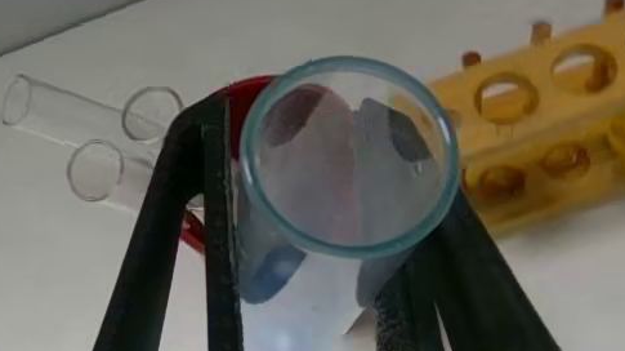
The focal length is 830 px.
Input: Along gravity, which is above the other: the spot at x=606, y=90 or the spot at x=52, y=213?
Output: The spot at x=606, y=90.
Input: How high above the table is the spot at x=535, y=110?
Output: 8.9cm.
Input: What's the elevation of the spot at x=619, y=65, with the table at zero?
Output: 9.0cm.
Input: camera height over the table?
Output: 36.5cm.
